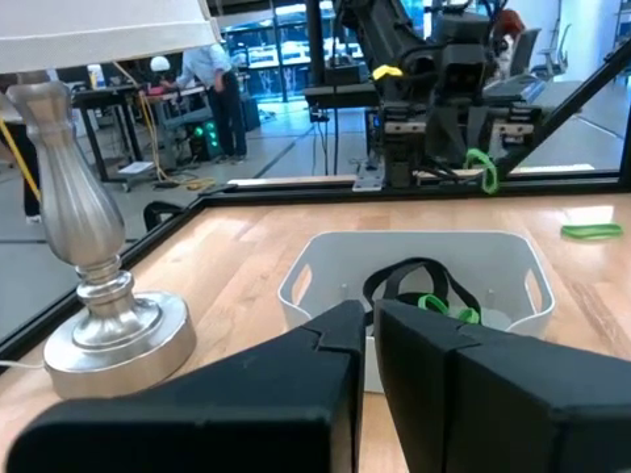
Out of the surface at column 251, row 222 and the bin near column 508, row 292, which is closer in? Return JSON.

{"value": "bin near column 508, row 292"}

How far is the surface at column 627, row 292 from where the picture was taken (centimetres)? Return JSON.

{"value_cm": 41.3}

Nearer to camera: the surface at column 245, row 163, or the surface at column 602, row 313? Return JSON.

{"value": "surface at column 602, row 313"}

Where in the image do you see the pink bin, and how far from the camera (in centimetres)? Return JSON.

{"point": null, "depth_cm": null}

